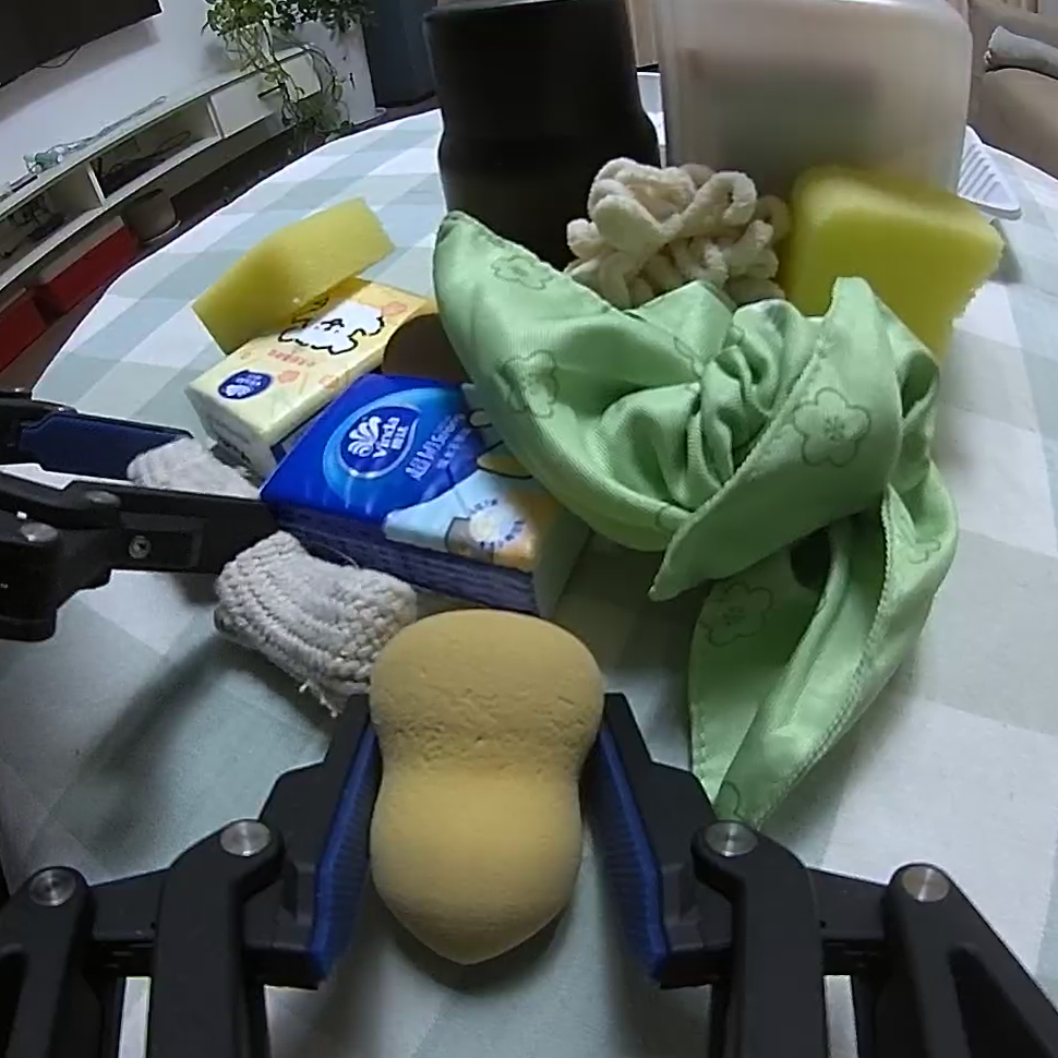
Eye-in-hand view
To grasp the yellow egg-shaped sponge at (487, 706), the gripper must open about 2.9 centimetres.
The 3D distance between the green cloth at (687, 435) and the yellow egg-shaped sponge at (487, 706) comes to 5.9 centimetres.
Comparing the green cloth at (687, 435) and the yellow egg-shaped sponge at (487, 706), the more distant object is the green cloth.
